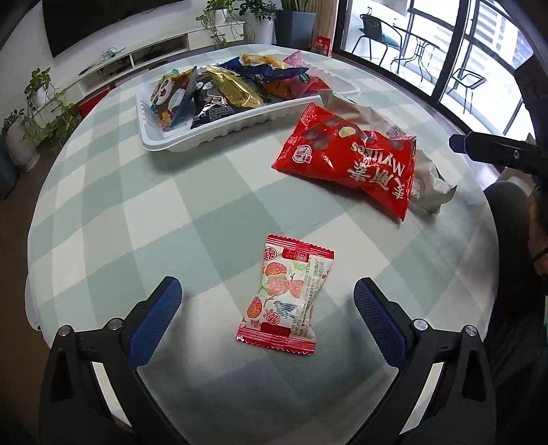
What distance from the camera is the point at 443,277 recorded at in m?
0.125

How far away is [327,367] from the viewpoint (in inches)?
3.91

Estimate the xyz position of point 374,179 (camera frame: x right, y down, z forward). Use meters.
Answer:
(0.082, -0.031, 0.146)

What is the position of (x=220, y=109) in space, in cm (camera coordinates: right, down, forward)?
(-5.0, -11.7, 19.9)

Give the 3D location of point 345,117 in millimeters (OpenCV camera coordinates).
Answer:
(79, -102, 185)

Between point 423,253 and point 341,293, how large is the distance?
0.083 metres

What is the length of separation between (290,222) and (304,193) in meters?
0.029

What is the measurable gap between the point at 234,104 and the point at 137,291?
198mm

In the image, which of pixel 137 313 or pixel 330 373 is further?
pixel 330 373

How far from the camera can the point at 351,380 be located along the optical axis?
0.093m

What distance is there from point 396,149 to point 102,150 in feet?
1.060

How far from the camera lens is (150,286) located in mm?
123

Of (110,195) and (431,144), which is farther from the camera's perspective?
(431,144)

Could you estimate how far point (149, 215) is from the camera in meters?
0.153

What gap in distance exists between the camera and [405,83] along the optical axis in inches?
65.96

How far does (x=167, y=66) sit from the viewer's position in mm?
347

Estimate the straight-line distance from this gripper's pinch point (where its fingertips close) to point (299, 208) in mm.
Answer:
57

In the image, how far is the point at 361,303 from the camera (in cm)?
10.2

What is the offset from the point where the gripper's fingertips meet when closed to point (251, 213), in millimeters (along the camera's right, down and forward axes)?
(-11, -39, 24)

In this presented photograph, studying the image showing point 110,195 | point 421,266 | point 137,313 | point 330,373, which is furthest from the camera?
point 110,195

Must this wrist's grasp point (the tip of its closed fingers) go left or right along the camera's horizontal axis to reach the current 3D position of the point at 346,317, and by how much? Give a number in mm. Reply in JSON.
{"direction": "right", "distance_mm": 50}

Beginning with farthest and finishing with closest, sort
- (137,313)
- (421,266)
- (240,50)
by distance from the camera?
(240,50) > (421,266) > (137,313)

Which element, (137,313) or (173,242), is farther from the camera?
(173,242)

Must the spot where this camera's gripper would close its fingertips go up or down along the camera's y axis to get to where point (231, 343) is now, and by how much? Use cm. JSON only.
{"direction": "down", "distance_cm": 3.8}

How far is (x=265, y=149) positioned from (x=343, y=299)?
14.5 cm

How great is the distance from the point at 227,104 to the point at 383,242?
20.1 cm

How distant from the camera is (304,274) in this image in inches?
4.74
